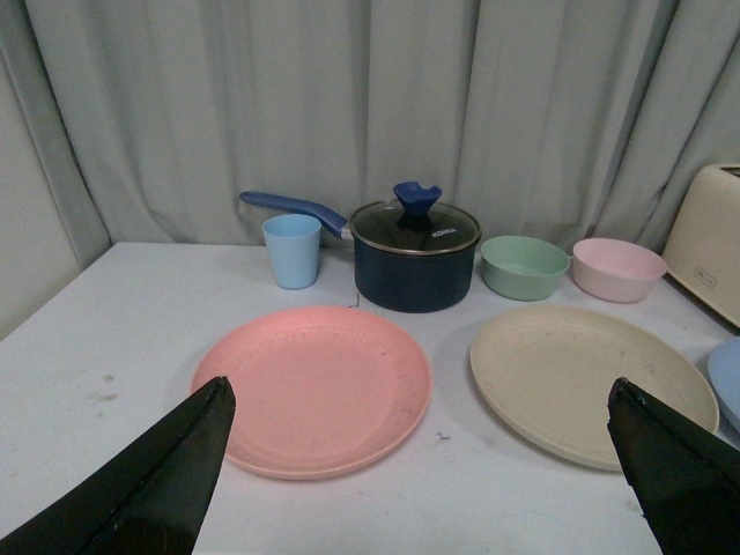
Determine the distance from the point at (649, 78) to the point at (592, 30). (Unit: inches) Roughly is fine. Digits only.
4
How much distance separates the camera from the point at (29, 110)? (Unit: inches) Roughly is fine. Digits only.
22
How far does the point at (125, 306) sit from the point at (658, 471)? (Unit: inches) Roughly is fine. Digits only.
24
What's the camera's distance to the point at (125, 306)? (Unit: inches) Roughly is fine. Digits only.
23
How much is the distance from the point at (29, 110) to the point at (419, 293)? (Unit: inches) Roughly is fine. Digits only.
20
Camera-wise, the point at (271, 102) or the point at (658, 471), which is closer?
point at (658, 471)
The point at (592, 30) — depth? (Unit: inches) Roughly is fine. Digits only.
21
